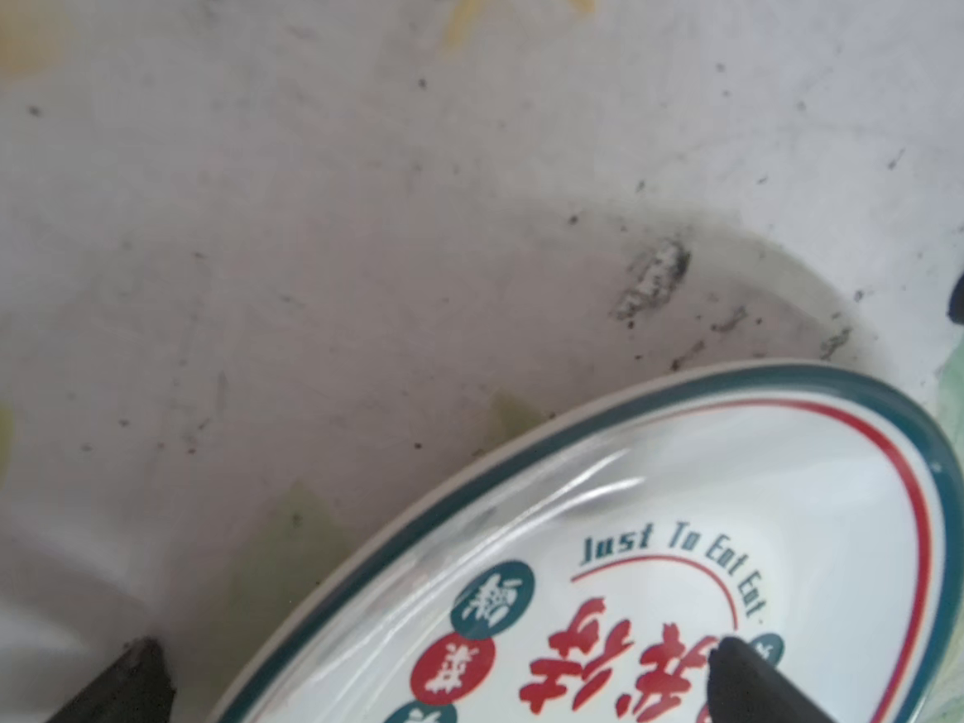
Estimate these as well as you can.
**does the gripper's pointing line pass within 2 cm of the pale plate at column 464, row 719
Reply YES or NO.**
NO.

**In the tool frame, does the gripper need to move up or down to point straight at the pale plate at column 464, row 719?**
Down.

